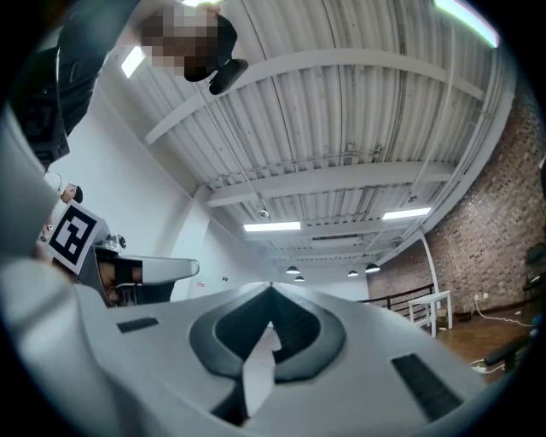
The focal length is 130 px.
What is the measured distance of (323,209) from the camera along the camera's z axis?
295.8cm

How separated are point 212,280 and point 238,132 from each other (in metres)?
3.156

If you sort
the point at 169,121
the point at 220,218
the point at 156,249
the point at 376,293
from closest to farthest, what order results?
1. the point at 169,121
2. the point at 156,249
3. the point at 220,218
4. the point at 376,293

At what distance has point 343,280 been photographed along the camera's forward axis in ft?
16.591

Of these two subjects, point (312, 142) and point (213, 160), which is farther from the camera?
point (213, 160)

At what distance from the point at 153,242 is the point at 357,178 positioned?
11.118 feet

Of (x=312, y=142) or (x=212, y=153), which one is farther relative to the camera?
(x=212, y=153)

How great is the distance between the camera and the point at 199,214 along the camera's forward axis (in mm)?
2373

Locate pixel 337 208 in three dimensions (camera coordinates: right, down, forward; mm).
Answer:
(1570, -182, 2879)

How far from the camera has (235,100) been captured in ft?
4.159

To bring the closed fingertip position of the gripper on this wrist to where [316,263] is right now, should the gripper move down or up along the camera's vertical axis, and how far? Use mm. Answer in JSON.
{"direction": "down", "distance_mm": 2105}

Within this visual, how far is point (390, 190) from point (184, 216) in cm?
419.3

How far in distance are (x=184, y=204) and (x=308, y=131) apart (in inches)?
101.05

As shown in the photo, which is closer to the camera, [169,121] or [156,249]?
[169,121]

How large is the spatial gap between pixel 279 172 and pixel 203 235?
6.317 ft

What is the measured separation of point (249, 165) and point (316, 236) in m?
2.732

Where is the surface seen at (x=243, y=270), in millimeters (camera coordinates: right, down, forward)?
(-940, 1826, 4049)

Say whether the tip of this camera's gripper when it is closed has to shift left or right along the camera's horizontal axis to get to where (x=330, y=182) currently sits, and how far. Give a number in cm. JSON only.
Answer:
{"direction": "right", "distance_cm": 90.4}

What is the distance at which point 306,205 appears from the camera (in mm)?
2883

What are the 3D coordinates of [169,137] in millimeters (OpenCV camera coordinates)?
(-1765, -1354, 1662)

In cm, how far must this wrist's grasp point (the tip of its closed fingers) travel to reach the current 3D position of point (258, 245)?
518.0

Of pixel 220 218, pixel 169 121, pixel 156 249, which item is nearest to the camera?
pixel 169 121

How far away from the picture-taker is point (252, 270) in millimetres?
4554

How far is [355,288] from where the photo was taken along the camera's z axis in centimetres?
472.7

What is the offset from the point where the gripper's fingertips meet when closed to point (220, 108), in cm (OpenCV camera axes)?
(-66.8, -147.2, 123.2)

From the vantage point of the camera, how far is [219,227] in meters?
3.284

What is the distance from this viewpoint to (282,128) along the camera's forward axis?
1.567 meters
